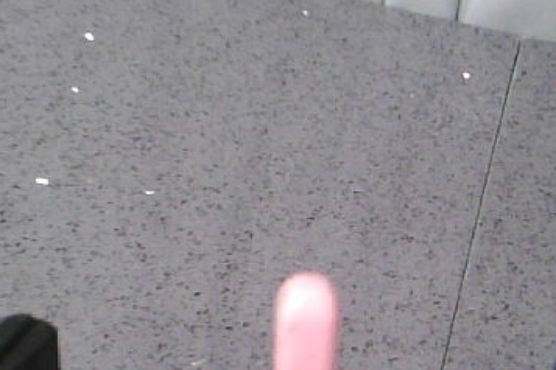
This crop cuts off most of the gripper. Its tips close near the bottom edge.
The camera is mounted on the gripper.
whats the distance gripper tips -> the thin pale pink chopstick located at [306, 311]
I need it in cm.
2.6
